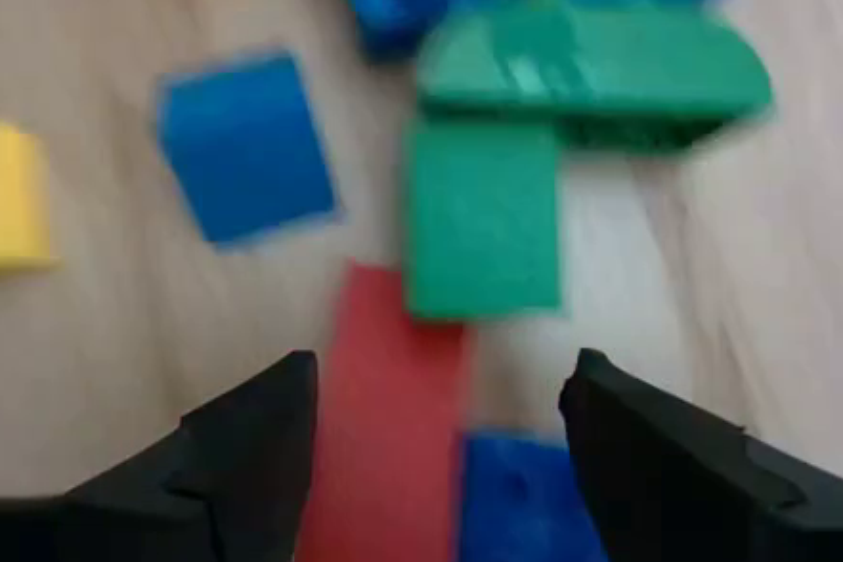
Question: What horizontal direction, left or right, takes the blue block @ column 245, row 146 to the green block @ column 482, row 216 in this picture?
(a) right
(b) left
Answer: (a)

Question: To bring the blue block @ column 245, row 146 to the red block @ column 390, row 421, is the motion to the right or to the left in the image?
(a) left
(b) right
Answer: (b)

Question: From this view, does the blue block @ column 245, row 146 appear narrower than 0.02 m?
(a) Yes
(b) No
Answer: (b)

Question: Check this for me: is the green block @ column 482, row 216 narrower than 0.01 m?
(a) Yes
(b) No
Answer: (b)

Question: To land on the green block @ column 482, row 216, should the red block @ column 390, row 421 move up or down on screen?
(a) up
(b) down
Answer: (a)

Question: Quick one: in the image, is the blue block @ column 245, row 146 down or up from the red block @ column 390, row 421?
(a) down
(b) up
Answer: (b)

